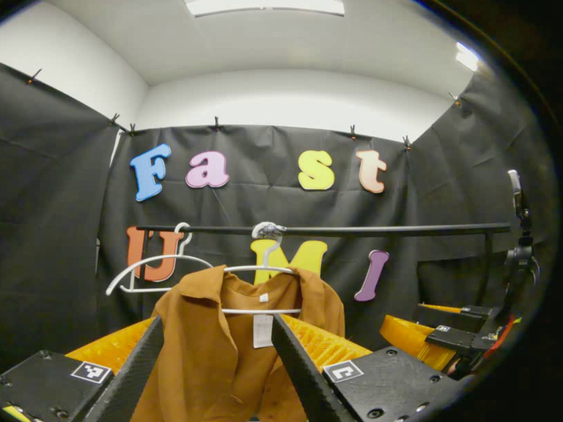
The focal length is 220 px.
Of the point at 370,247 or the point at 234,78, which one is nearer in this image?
the point at 370,247

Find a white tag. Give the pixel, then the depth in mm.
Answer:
(262, 330), 342 mm

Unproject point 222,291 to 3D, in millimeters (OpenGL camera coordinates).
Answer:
(-96, -159, -343)

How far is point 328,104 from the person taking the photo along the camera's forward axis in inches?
64.33

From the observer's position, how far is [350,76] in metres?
1.714

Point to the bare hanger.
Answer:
(172, 258)

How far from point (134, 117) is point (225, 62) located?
119.6cm

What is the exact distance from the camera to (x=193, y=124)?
1088 mm

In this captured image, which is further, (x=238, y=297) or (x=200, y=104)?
(x=200, y=104)

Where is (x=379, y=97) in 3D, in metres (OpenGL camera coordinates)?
(0.948, 1.093, -1.529)

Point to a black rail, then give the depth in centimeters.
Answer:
(366, 231), 31.5 centimeters

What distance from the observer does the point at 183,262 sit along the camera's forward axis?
81.2 cm

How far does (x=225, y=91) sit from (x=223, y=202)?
60.23 inches

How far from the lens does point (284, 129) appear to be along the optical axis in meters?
1.045

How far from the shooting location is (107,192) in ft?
2.775

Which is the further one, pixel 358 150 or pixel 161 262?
pixel 358 150

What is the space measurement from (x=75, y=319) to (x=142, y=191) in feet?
2.634

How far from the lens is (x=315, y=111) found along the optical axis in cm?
162.2

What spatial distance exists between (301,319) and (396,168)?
94.8 cm

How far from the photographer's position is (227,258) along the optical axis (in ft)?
2.764

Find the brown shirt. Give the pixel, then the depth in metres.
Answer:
(221, 363), 0.282 metres
